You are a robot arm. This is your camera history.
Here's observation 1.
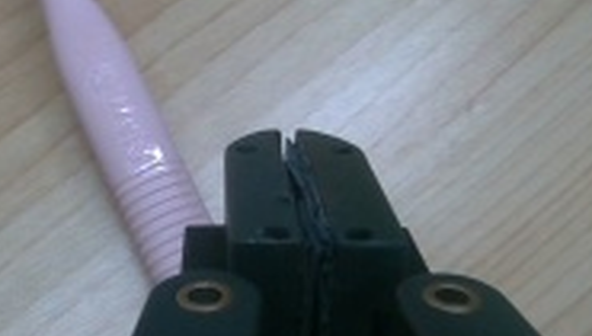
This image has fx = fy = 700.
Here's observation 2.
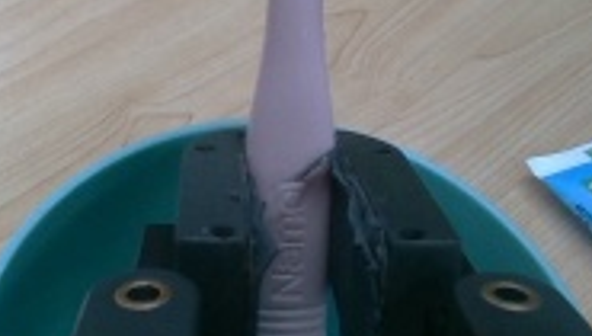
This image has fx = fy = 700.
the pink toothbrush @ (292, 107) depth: 10 cm.
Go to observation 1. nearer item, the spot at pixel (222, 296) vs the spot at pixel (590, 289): The spot at pixel (222, 296).
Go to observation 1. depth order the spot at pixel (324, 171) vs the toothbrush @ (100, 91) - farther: The toothbrush @ (100, 91).
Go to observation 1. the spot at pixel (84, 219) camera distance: 12 cm.
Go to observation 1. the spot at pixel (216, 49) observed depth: 14 cm.
